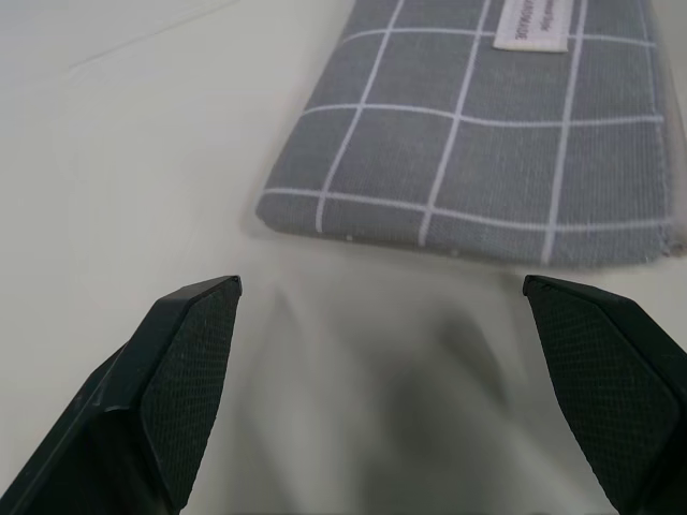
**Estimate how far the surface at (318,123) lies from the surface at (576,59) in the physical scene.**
0.085 meters.

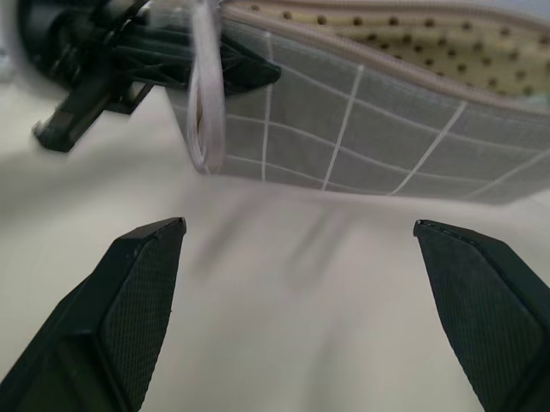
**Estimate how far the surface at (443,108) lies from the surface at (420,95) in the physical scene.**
0.015 meters.

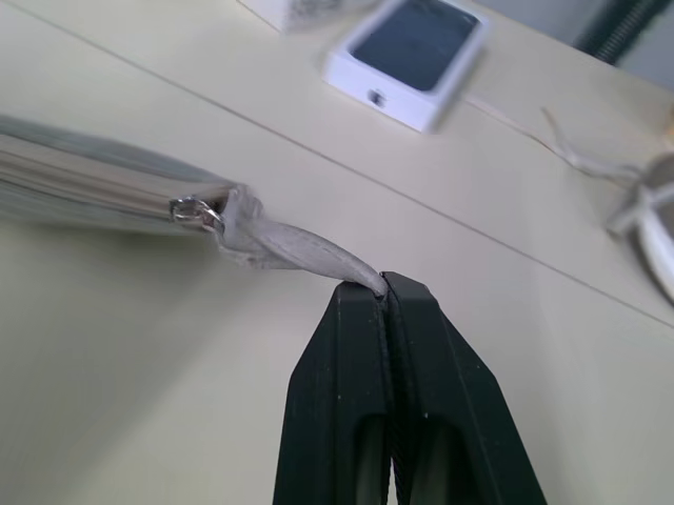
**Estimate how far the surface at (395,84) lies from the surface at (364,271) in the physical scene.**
0.272 meters.

